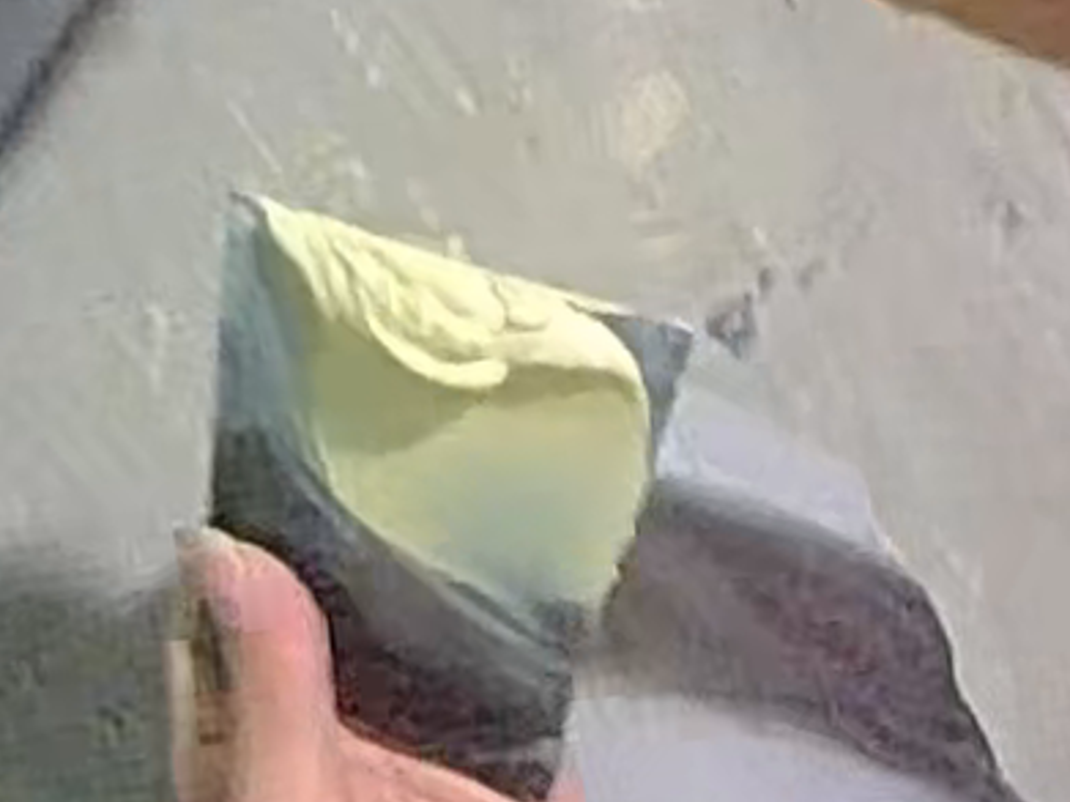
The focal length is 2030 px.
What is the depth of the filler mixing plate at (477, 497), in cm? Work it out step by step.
Edge pixels: (496, 270), (353, 729)
Physical size ≈ 8.5 cm
Size in the image = sqrt((496 - 353)^2 + (729 - 270)^2) = 481 px
Distance = focal length * physical size / size in the image = 2030 * 8.5 / 481 = 35.9 cm
